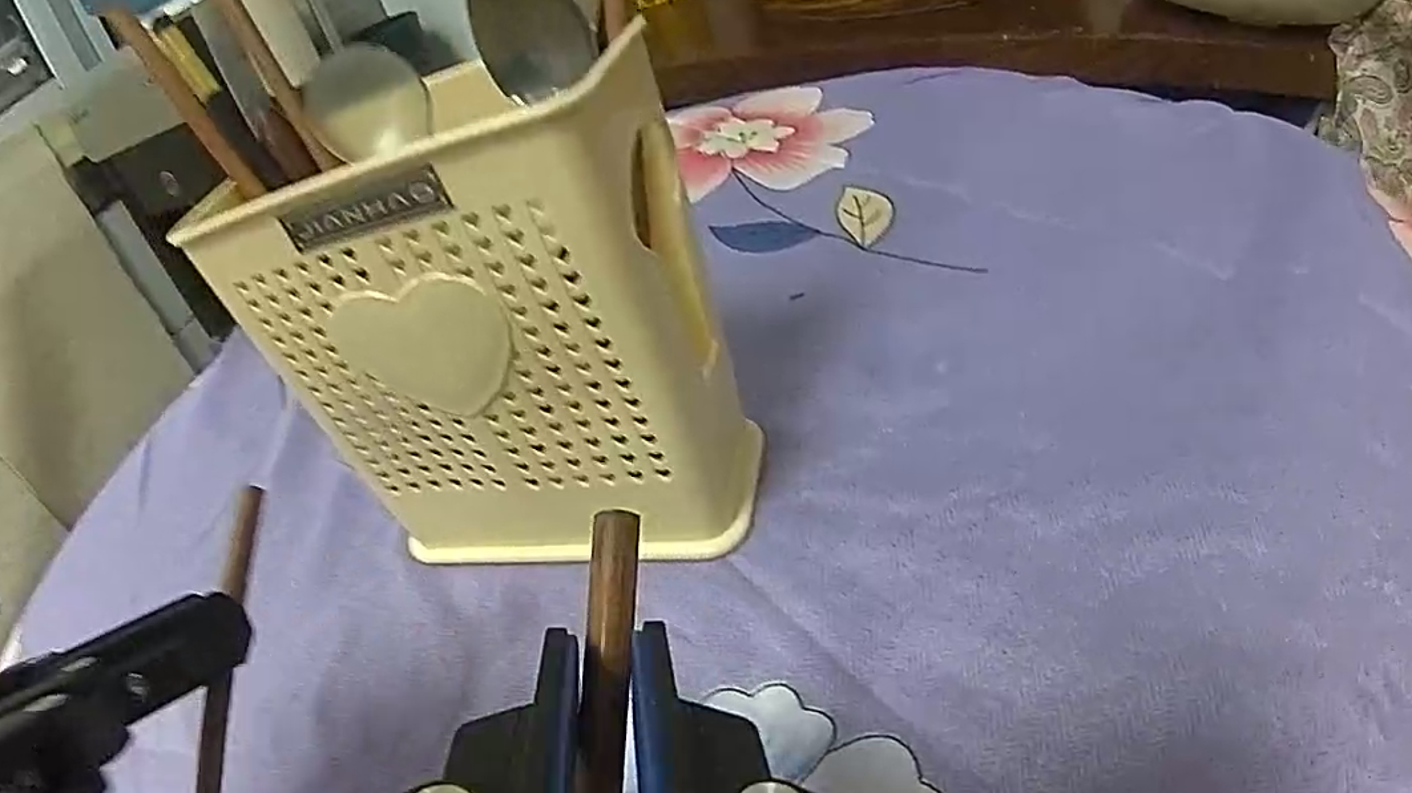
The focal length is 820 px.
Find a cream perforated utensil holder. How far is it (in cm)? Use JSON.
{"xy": [488, 306], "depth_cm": 20.5}
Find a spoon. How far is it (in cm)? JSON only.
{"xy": [532, 36], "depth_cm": 20.2}
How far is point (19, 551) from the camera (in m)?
0.848
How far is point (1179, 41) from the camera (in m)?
0.427
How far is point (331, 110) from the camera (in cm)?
21.4
